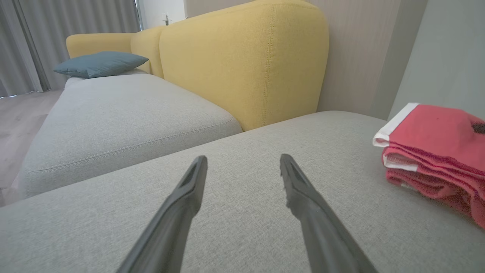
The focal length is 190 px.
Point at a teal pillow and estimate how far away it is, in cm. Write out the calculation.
Position in the image: (105, 63)
Edge pixels: (53, 69), (148, 59)
Size in pixels = √((148 − 53)² + (69 − 59)²) = 96 px
Real size ≈ 67.4 cm
Distance = focal length × real size ÷ size in pixels = 190 × 67.4 ÷ 96 = 133.4 cm
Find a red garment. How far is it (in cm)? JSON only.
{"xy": [433, 154], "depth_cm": 18.9}
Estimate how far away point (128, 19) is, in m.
2.800
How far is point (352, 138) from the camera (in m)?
0.369
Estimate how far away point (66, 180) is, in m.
0.365
